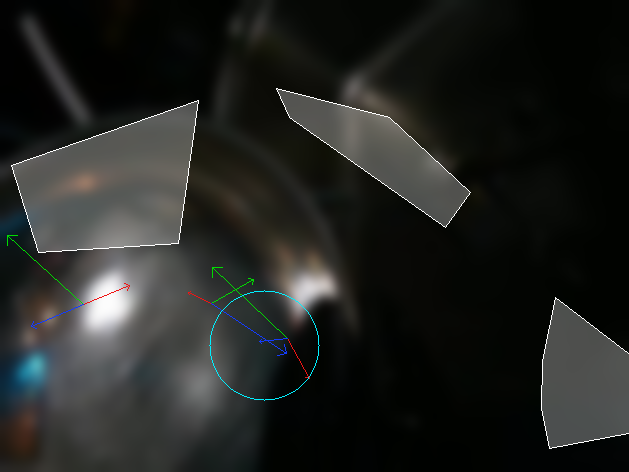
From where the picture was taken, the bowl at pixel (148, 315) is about 141mm away.
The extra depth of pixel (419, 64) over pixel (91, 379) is 351mm.
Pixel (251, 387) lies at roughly 122mm from the camera.
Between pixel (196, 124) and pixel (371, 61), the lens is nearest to pixel (196, 124).
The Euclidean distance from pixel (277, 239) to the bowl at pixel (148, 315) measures 56mm.
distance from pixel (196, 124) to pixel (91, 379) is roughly 94mm
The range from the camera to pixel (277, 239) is 126mm.
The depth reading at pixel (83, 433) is 130mm.
